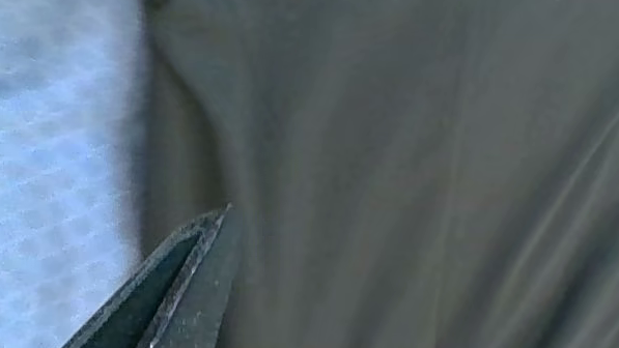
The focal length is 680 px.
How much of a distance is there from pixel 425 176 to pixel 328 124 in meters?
0.055

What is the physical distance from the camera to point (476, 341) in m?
0.323

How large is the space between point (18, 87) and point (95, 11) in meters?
0.032

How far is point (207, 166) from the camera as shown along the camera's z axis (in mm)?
250

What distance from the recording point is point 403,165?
11.44 inches

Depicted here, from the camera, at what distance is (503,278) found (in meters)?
0.323

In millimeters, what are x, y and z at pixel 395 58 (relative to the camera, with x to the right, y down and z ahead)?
(36, -47, 282)

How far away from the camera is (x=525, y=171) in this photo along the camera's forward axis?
0.314 m

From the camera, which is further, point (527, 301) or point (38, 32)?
point (527, 301)

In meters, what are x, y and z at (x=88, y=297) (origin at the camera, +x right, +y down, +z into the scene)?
(-0.072, 0.042, 0.236)

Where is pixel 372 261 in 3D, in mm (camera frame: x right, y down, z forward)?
(28, 38, 291)

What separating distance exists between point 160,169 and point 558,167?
18.6 cm

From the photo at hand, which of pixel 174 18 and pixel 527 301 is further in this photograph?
pixel 527 301

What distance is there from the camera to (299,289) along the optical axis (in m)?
0.274

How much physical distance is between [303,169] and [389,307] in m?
0.078

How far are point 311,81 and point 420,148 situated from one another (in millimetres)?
60

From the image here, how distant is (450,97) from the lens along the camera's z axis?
297 mm

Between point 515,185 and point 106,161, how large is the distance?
182mm

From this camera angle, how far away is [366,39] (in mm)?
274

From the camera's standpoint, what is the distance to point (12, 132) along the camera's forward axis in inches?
8.59
